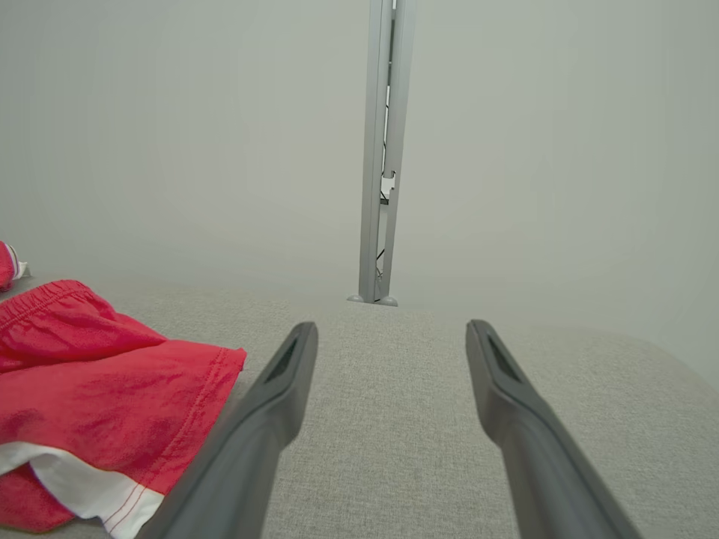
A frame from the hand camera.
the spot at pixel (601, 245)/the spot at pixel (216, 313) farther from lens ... The spot at pixel (601, 245).
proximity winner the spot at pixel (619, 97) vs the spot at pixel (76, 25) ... The spot at pixel (619, 97).
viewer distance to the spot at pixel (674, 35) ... 22 inches.
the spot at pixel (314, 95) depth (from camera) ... 27 inches.
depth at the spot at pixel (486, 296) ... 30 inches.
